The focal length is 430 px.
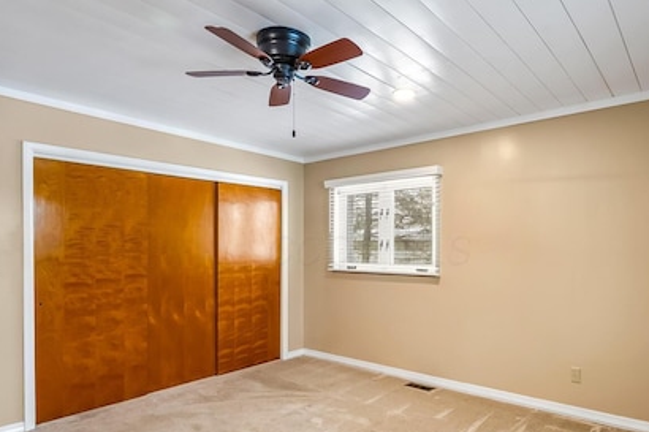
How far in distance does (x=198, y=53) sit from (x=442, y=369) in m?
3.34

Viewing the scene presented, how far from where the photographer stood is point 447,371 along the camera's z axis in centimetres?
394

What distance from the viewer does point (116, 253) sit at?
153 inches

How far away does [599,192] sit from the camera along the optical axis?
10.3 ft

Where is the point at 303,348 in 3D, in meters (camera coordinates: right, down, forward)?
(-0.25, 1.68, 5.31)

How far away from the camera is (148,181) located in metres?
4.13

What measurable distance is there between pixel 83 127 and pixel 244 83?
1.57 m

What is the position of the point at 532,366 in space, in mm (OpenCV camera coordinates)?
(1769, 1277, 3377)

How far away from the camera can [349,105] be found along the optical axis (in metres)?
3.44

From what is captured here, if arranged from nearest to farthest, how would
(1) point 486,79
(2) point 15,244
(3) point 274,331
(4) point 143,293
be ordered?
(1) point 486,79
(2) point 15,244
(4) point 143,293
(3) point 274,331

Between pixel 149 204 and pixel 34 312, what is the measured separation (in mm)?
1236

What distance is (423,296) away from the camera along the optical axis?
4.21 meters

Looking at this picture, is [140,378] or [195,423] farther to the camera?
[140,378]

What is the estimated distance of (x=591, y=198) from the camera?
125 inches

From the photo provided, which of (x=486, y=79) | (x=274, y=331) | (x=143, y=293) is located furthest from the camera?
(x=274, y=331)

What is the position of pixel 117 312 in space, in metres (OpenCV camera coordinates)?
(-1.76, 0.85, 3.86)

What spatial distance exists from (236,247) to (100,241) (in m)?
1.34

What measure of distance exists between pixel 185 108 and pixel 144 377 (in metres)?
2.41

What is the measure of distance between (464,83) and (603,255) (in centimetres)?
170

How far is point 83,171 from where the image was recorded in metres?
3.76

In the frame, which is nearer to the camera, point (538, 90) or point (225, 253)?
point (538, 90)

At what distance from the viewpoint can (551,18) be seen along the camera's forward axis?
6.85 ft

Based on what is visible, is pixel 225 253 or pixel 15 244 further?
pixel 225 253
